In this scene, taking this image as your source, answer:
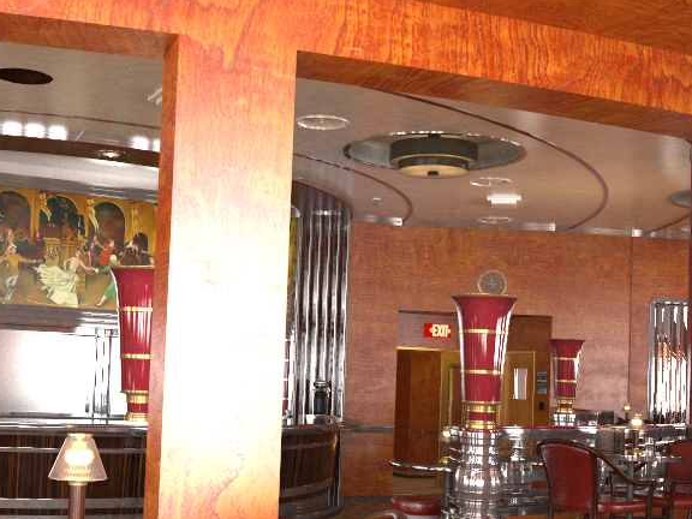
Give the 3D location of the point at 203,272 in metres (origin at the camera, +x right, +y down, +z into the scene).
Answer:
(-0.39, 0.04, 2.94)

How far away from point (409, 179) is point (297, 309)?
2.99 metres

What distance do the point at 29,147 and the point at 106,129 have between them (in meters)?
1.00

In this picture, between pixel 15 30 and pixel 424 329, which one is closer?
pixel 15 30

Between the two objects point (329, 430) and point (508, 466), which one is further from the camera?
point (329, 430)

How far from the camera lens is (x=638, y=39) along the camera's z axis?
3.54 m

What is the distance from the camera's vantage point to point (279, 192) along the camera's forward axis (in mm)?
3033

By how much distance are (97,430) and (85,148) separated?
8.58ft

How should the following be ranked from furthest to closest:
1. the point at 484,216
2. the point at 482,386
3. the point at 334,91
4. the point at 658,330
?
1. the point at 658,330
2. the point at 484,216
3. the point at 334,91
4. the point at 482,386

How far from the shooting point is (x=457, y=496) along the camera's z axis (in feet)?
19.7

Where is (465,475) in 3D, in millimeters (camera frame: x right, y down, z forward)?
(671, 1210, 5943)

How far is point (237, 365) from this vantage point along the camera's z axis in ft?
9.66

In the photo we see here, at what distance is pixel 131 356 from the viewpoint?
16.7 ft

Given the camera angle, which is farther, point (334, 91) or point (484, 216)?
point (484, 216)

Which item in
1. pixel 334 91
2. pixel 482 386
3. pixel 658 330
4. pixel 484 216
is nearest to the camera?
pixel 482 386

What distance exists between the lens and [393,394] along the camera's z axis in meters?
13.8

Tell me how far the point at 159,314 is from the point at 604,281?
11.8m

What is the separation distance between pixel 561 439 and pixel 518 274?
775cm

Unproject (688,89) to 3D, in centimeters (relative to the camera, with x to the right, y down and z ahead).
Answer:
(115, -57, 368)

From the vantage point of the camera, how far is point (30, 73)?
8625 mm

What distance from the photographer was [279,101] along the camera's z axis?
10.0 ft

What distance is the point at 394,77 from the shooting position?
3.34 meters

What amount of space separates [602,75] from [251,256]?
4.39 feet
